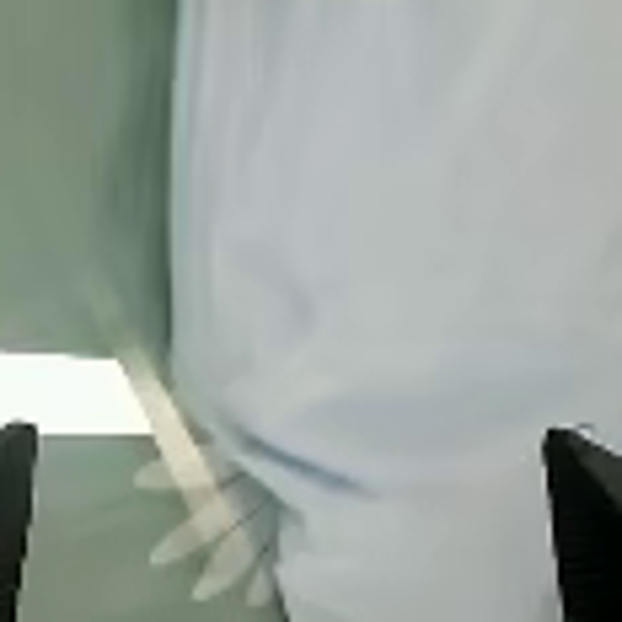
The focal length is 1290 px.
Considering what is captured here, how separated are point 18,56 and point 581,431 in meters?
0.230

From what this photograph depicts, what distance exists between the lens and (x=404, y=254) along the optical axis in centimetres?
31.7

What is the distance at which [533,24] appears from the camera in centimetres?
30.3

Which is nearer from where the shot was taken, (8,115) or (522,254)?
(8,115)

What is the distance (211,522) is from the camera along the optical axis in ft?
1.060

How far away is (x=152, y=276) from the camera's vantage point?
0.898ft

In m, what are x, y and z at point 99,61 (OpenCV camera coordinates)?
(-0.040, -0.047, 0.241)

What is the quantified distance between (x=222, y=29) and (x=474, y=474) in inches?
6.90

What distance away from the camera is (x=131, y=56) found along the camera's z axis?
0.244m

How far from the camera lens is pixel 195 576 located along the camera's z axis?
0.331 metres

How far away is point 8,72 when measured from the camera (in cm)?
23.1

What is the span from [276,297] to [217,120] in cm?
5.1

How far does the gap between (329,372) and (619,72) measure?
0.107 meters

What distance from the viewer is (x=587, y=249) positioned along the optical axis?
1.176 feet

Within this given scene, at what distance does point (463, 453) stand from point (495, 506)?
0.032 metres

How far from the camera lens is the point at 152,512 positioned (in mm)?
309

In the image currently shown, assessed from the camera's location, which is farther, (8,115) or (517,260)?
(517,260)

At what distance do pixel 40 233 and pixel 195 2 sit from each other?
0.054 metres

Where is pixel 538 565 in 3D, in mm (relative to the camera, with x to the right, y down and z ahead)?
(75, 84, 426)

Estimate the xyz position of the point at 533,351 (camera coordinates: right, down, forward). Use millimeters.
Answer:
(63, 11, 367)

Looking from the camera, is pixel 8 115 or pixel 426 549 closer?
pixel 8 115
